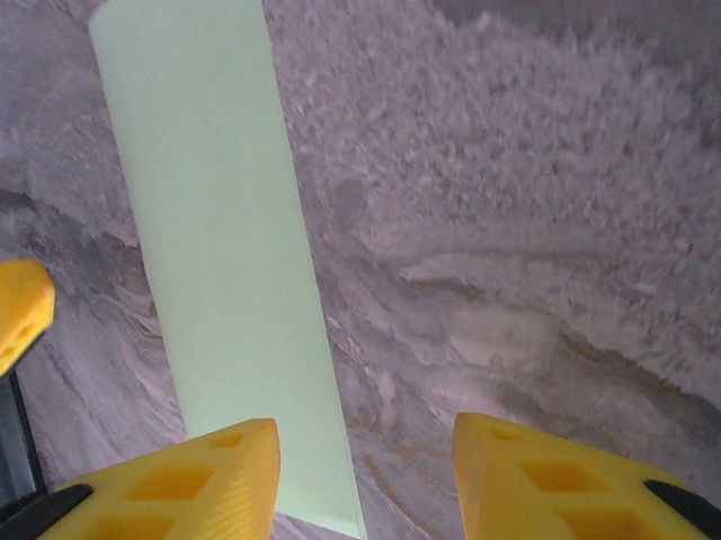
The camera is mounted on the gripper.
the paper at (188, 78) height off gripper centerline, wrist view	7 cm up
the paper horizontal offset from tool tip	6 cm to the left
